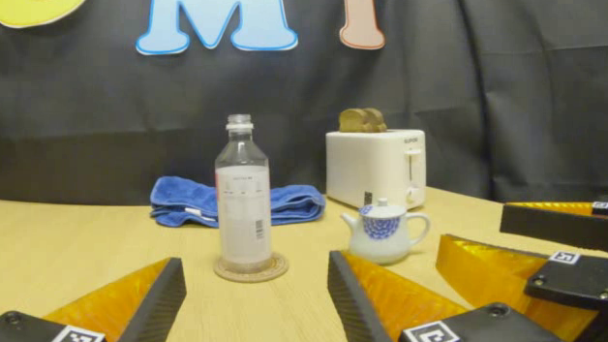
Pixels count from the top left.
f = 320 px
Seen from the camera, the white toaster at (376, 167) lies at a depth of 22.1 inches.
Out of the folded blue towel at (185, 202) and the round coaster at (251, 270), the one further from the camera is the folded blue towel.
Measured point to point, the white toaster at (376, 167) and the round coaster at (251, 270) are 12.6 inches apart.
As the crow flies, the spot at pixel (286, 249) to the folded blue towel at (185, 202) is 8.7 inches.
The estimated depth of the spot at pixel (358, 41) from the camera is 28.1 inches.
From where the picture was taken, the spot at pixel (363, 27) is about 28.0 inches away.
